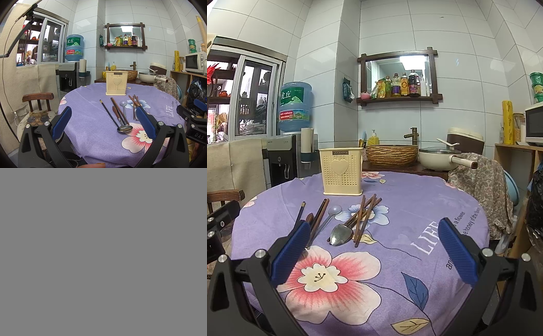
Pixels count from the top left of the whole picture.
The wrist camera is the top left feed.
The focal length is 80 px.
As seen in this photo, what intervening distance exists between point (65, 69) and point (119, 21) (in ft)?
4.427

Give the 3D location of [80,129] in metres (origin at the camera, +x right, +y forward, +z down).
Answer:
(-0.069, 0.205, 0.138)

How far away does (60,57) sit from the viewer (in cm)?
107.3

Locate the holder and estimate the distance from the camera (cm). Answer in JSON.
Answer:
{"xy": [116, 82], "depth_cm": 49.4}

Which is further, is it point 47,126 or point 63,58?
point 63,58

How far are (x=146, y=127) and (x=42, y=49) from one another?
128.7cm

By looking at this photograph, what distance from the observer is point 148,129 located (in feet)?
0.219

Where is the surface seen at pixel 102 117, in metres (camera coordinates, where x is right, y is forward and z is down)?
(-0.005, 0.274, 0.125)

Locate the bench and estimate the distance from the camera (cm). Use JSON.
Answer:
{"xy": [90, 129], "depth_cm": 20.9}

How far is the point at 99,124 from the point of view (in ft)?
0.764

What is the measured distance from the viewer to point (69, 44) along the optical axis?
3.004 ft

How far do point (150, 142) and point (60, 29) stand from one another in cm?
153.2

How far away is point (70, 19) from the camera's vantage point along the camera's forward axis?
3.307 feet

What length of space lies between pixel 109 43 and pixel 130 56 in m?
0.451

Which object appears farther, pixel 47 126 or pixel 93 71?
pixel 93 71

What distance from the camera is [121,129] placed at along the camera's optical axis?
0.651ft

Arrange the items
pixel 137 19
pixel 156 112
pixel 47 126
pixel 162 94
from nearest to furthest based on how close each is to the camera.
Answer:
1. pixel 47 126
2. pixel 156 112
3. pixel 162 94
4. pixel 137 19

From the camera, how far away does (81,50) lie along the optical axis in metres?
1.030

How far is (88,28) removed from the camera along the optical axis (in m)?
1.039
